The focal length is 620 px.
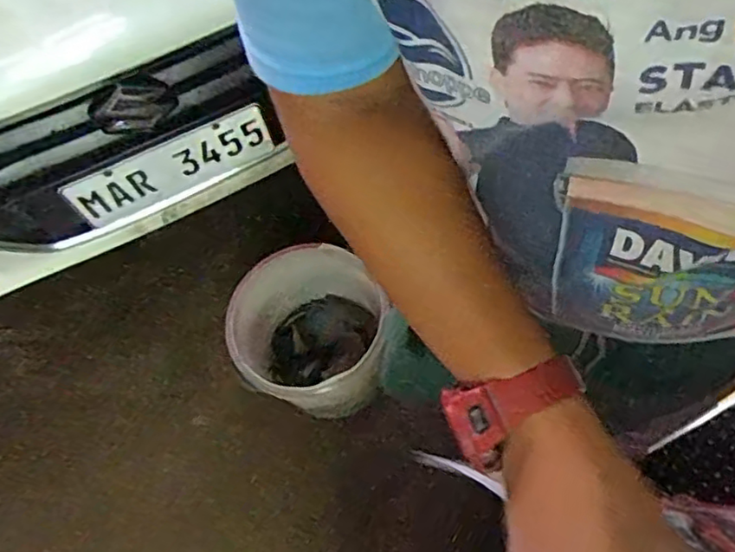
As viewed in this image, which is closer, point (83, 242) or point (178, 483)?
point (83, 242)

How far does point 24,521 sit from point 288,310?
0.640 metres

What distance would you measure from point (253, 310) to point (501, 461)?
37.72 inches

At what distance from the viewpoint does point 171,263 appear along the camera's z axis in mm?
1390

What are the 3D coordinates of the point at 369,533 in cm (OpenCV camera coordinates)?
(0.9, 58.9, 144.4)

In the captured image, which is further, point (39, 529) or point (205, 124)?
point (39, 529)

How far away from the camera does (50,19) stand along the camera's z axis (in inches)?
36.53

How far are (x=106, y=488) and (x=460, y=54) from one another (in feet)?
4.496

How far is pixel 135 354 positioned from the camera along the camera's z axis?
54.99 inches

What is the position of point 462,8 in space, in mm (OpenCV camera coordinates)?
(38, -107, 240)

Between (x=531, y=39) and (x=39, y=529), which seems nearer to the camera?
(x=531, y=39)

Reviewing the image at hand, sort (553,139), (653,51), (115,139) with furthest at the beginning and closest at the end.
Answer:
(115,139), (553,139), (653,51)

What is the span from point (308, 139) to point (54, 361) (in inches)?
46.68

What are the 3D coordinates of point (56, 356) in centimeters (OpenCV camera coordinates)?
(-63.2, 16.3, 134.6)

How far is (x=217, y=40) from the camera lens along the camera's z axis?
1088 millimetres

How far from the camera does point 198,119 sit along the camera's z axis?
1151 millimetres

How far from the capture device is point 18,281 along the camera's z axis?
130.7cm

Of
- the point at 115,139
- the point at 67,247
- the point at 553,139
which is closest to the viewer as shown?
the point at 553,139

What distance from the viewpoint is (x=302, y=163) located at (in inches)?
14.02

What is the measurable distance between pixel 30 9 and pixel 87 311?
2.120ft

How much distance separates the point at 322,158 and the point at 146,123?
0.843 m

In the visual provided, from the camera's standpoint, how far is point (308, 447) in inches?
59.04

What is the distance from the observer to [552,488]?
1.022ft
